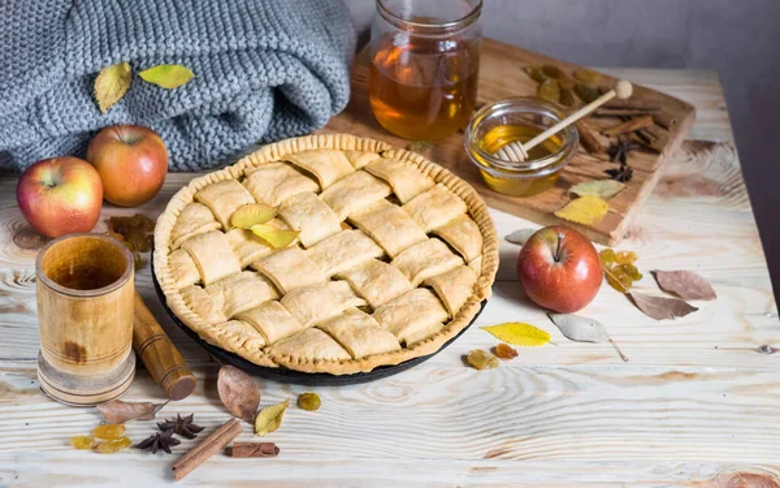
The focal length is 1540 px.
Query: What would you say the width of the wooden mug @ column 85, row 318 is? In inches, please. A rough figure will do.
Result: Close to 3 inches.
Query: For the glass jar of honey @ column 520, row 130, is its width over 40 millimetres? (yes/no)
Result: Yes.
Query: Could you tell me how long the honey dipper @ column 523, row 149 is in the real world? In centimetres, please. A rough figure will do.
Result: Roughly 13 centimetres at its longest.
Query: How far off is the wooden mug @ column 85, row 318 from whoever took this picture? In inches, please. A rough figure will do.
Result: Maybe 42 inches.
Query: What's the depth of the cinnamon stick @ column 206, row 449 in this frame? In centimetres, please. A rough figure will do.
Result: Roughly 111 centimetres.
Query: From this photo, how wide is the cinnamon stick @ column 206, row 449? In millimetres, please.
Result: Just about 13 millimetres.
